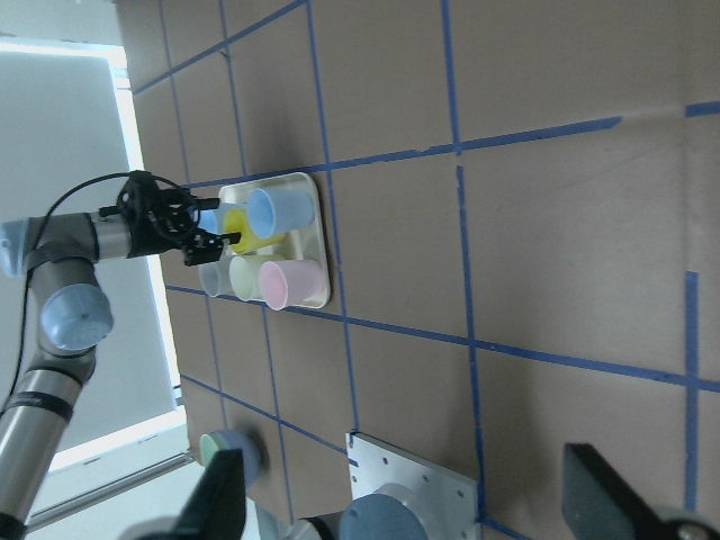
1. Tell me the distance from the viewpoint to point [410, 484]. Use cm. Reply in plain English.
The camera is separated from point [410, 484] by 77.4cm.
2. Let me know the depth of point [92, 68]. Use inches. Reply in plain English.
From where the picture was taken, point [92, 68] is about 88.8in away.
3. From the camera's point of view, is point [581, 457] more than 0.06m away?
Yes.
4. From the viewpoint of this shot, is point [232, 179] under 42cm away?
No.
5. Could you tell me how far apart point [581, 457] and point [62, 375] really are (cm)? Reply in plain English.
The real-world distance between point [581, 457] and point [62, 375] is approximately 71.6cm.
